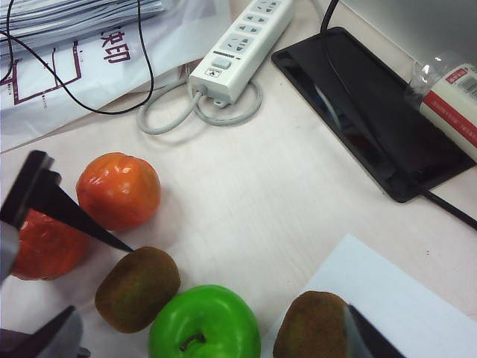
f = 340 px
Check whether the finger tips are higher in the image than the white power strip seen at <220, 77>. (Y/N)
N.
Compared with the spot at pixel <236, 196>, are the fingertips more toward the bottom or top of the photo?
Bottom.
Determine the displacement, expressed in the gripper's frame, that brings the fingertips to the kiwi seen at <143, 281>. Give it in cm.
left 7.5, then down 13.4, then forward 12.8
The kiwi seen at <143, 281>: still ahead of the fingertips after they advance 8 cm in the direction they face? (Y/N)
Y.
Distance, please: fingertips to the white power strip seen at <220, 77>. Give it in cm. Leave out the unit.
34.0
